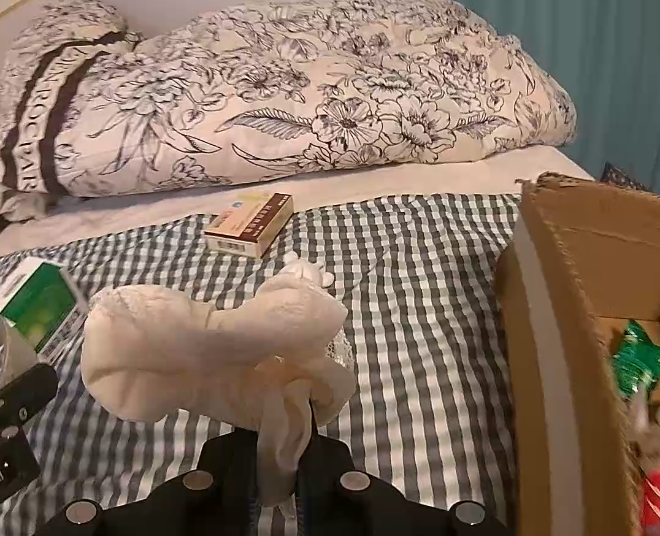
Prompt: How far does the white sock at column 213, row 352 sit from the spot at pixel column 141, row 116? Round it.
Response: 50 centimetres

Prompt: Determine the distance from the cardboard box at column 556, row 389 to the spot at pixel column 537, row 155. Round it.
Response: 58 centimetres

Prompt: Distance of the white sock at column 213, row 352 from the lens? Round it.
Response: 9 centimetres

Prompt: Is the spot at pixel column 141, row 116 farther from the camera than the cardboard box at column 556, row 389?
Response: Yes

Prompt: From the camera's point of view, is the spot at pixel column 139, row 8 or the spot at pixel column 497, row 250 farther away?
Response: The spot at pixel column 139, row 8

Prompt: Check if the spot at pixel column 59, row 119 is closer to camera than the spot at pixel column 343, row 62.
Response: Yes

